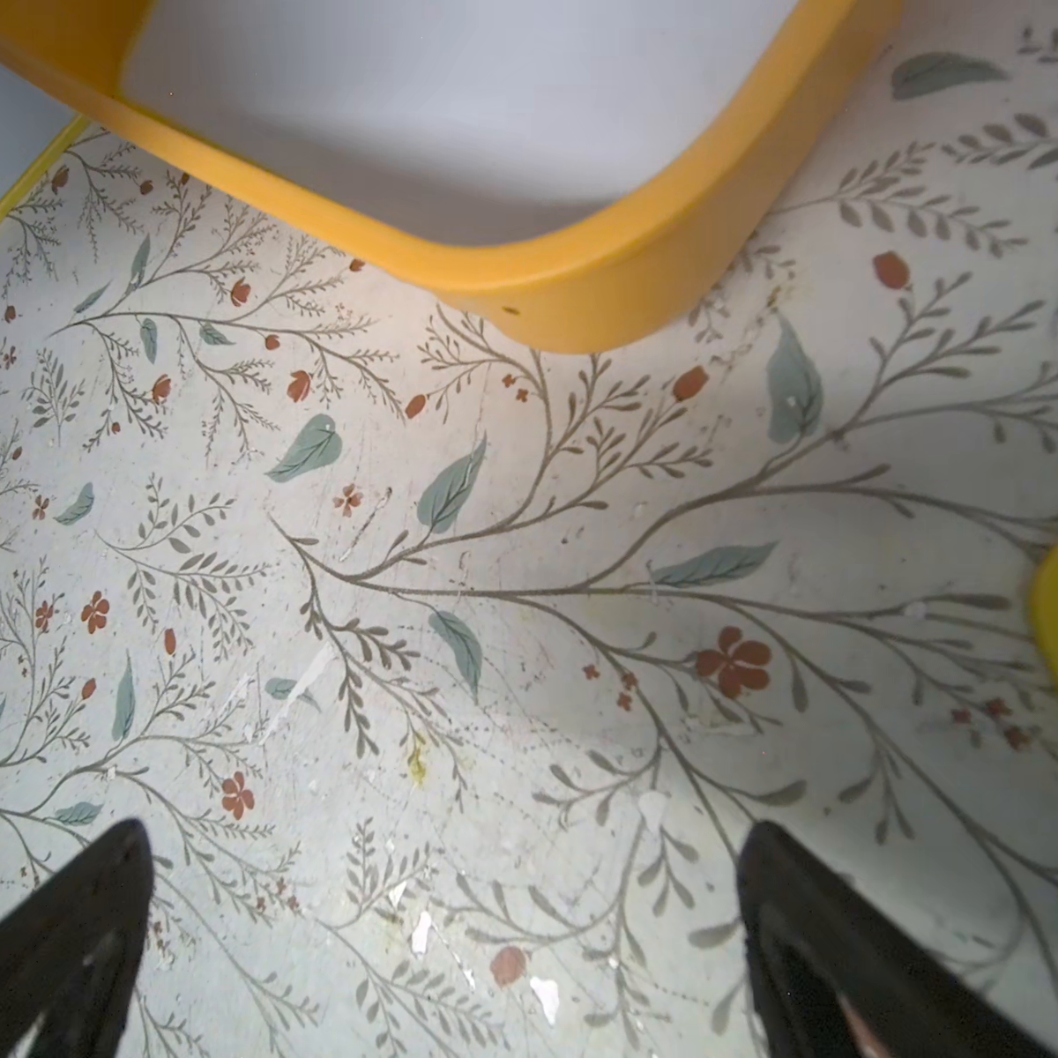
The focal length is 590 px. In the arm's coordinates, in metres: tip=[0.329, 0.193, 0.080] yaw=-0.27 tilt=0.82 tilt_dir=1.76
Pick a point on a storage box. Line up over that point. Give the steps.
Storage box: pixel (594, 275)
Going straight down, the gripper lands at: (569, 790)
Error right in the picture ≈ 0.028 m
Error up in the picture ≈ 0.091 m
Picture right, in the arm's axes = (cos(yaw), sin(yaw)) = (cos(-0.27), sin(-0.27)) = (0.964, -0.267)
Picture up, in the arm's axes = (-sin(yaw), cos(yaw)) = (0.267, 0.964)
Move = error right × picture right + error up × picture up = 0.028 × (0.964, -0.267) + 0.091 × (0.267, 0.964) = (0.051, 0.080) m
Target = tip + move = (0.329, 0.193) + (0.051, 0.080) = (0.380, 0.273) m
Distance to move = √(0.051² + 0.080²) = 0.095 m
Already lined up (within 0.02 m)? 0.095 ≥ 0.02, so no
